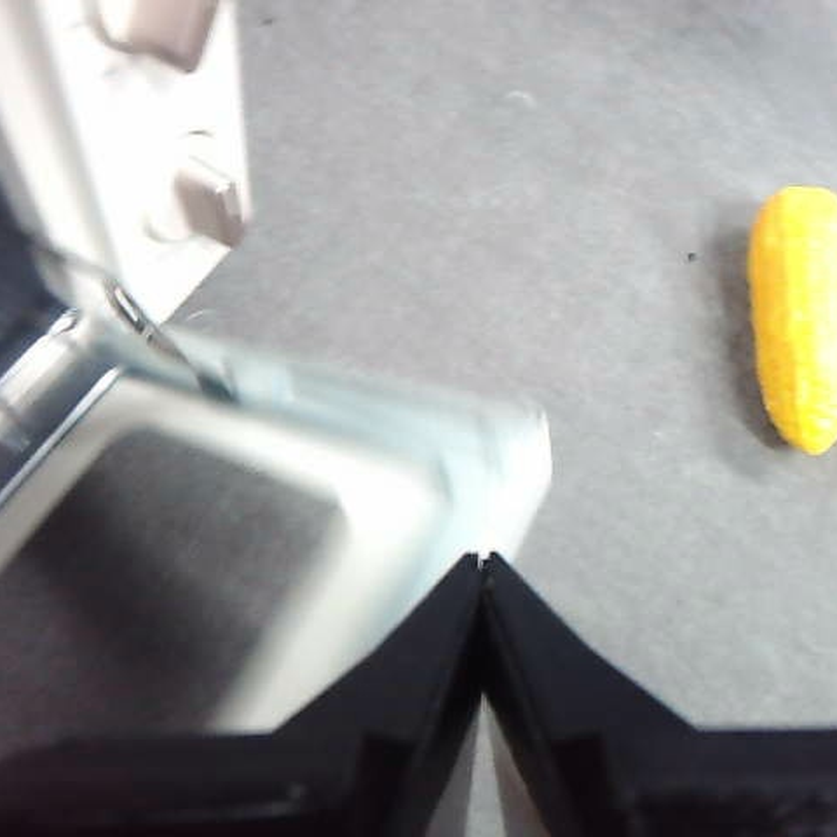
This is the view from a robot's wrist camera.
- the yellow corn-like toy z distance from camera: 13 inches
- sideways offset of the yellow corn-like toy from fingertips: 5 inches to the right
